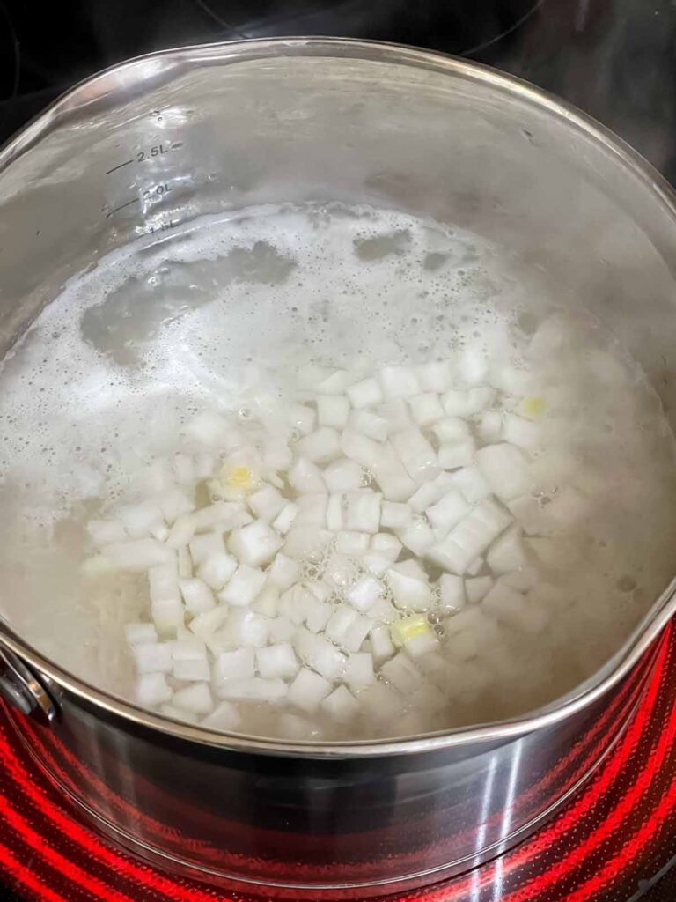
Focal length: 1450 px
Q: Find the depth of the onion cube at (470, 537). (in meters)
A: 0.372 meters
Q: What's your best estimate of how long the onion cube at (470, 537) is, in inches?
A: 0.9 inches
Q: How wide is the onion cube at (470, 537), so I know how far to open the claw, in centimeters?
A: 1.0 centimeters
